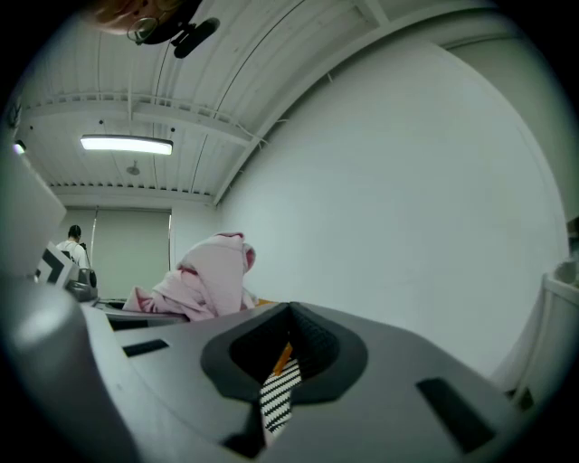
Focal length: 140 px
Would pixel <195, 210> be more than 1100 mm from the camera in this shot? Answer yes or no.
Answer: yes
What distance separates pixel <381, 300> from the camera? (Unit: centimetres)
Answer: 66.7 cm
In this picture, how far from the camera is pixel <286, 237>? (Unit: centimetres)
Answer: 127.4 cm
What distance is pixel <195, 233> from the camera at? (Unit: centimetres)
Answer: 251.1 cm
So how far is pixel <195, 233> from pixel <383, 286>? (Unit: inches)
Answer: 122.9 in
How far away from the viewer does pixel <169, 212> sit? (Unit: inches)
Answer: 90.0 in
